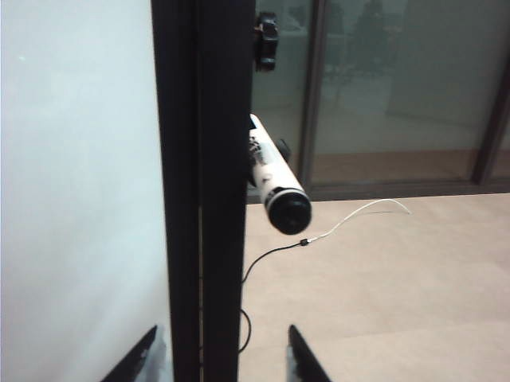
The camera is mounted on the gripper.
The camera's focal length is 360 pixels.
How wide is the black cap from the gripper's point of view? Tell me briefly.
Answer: About 14 mm.
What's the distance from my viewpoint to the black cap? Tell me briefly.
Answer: Roughly 121 mm from the viewpoint.
